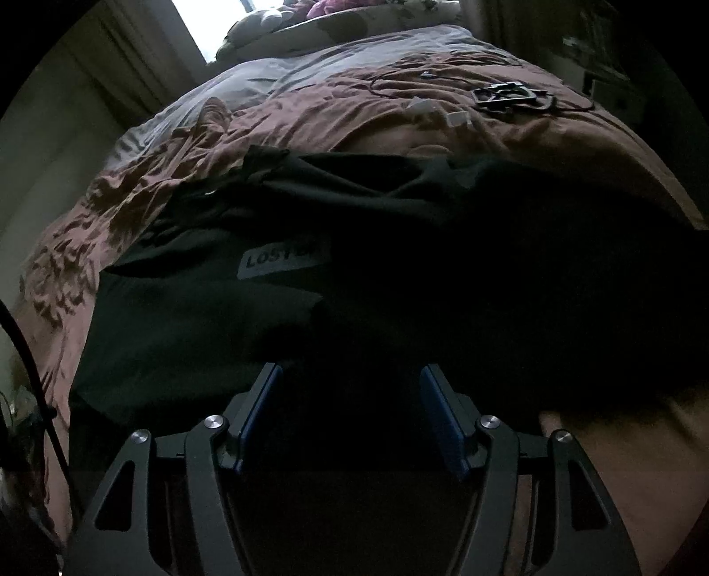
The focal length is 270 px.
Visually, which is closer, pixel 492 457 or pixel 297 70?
pixel 492 457

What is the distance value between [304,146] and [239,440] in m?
0.32

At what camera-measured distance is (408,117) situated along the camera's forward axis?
0.27 metres

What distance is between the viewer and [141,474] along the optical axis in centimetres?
5.0

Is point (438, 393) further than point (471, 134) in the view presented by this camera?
No

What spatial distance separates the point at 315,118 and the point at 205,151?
8.12 inches

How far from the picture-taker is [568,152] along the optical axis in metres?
0.19

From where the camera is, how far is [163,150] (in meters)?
0.54

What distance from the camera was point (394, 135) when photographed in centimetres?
26.3

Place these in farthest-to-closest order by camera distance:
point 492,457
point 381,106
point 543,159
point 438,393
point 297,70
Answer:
point 297,70 > point 381,106 > point 543,159 > point 438,393 > point 492,457

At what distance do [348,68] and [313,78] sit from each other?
96 millimetres

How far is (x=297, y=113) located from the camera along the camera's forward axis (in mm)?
342

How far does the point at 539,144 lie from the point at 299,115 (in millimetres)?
314

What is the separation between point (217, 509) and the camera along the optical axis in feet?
0.15

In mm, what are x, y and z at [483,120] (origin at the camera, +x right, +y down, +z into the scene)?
(146, -194, 232)

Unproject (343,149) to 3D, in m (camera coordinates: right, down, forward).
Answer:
(-0.006, -0.164, 0.273)

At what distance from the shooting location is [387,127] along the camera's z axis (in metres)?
0.27

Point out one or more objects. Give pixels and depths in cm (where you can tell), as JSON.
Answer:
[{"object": "thin dark cable", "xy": [452, 78]}, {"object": "pale label", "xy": [279, 259]}, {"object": "rumpled brown blanket", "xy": [146, 177]}, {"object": "grey sheet", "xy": [283, 75], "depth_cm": 59.6}]
